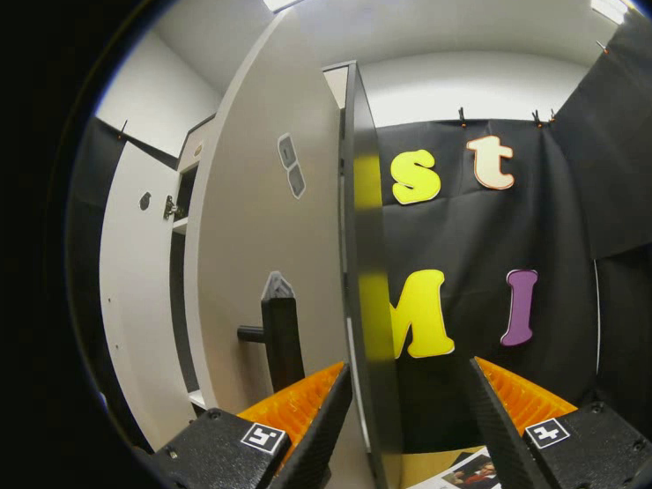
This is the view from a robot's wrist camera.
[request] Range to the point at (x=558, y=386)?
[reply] 51.7 centimeters.
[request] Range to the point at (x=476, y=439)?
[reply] 58.8 centimeters.
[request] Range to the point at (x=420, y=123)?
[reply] 84.4 centimeters.
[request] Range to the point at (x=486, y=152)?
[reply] 74.0 centimeters.
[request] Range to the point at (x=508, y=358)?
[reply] 62.2 centimeters.
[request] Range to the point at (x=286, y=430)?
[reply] 7.8 centimeters.
